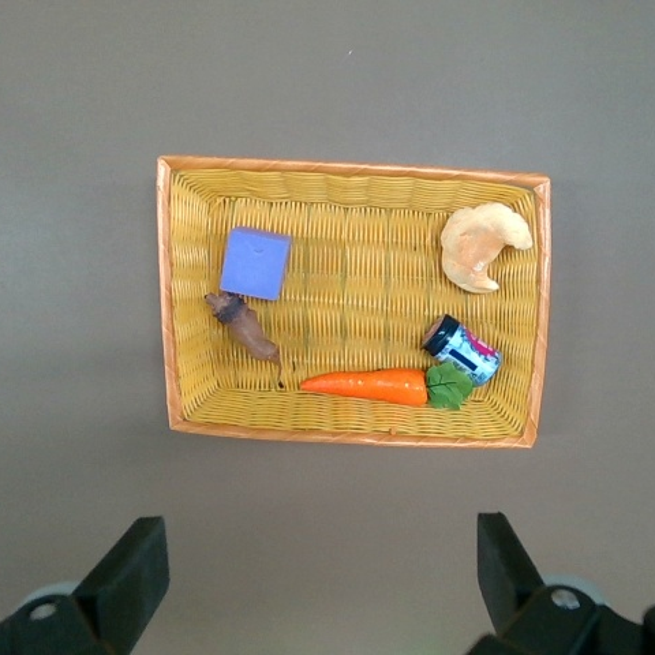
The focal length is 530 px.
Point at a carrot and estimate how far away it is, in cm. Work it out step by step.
Position in the image: (369, 385)
Edge pixels: (300, 387), (426, 387)
Apparent size = 426 - 300 = 126 px
True size ~ 14.2 cm
Depth = focal length * true size / apparent size = 530 * 14.2 / 126 = 59.7 cm
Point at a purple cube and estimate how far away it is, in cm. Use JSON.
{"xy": [255, 262], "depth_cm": 53.1}
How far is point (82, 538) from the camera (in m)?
0.641
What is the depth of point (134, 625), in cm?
12.6
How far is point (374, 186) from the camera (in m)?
0.539
